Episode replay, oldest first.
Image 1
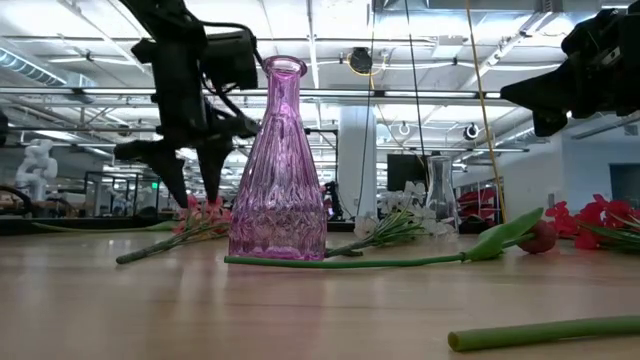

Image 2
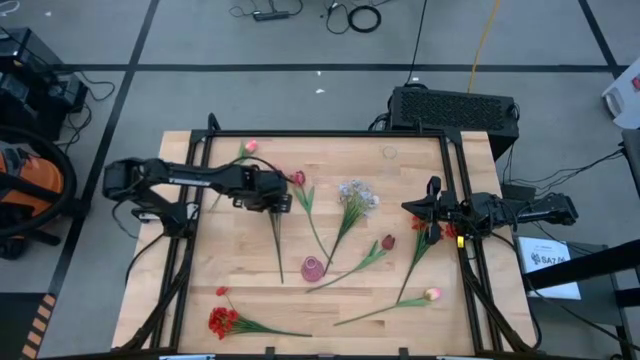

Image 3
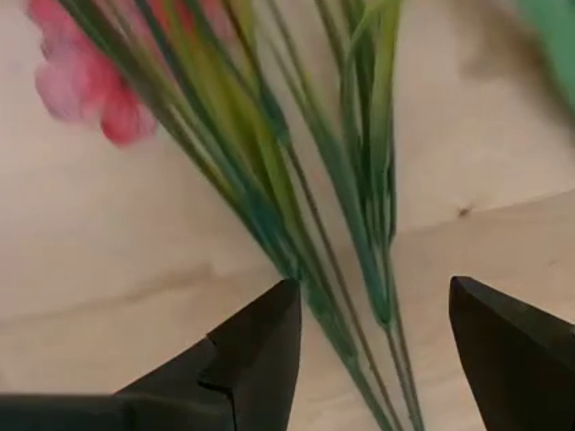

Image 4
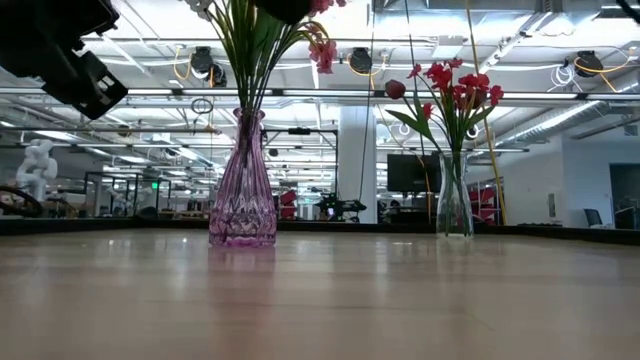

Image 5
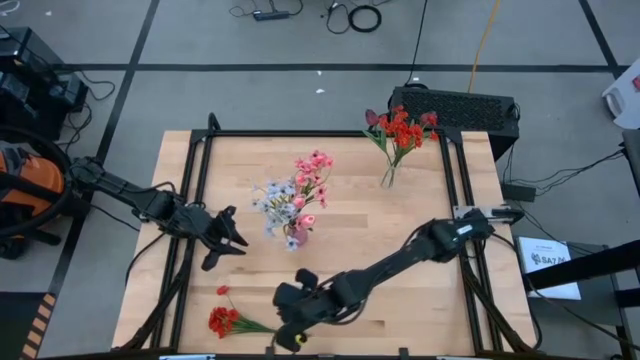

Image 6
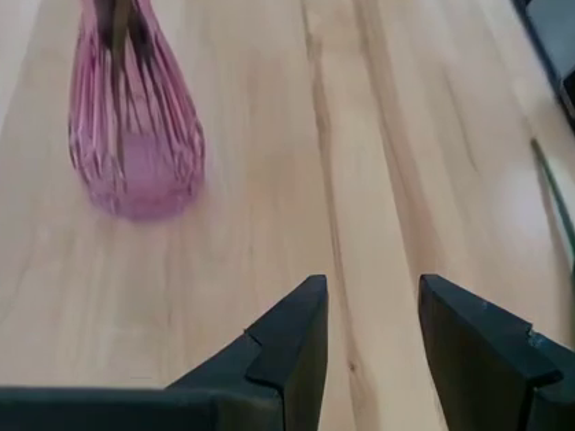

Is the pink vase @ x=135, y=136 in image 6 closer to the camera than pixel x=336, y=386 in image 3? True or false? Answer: False.
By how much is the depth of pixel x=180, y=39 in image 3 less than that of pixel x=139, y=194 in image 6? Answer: 10.5 cm.
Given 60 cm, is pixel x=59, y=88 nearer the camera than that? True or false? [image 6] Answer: True.
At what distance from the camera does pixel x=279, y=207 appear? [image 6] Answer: Approximately 28.0 cm.
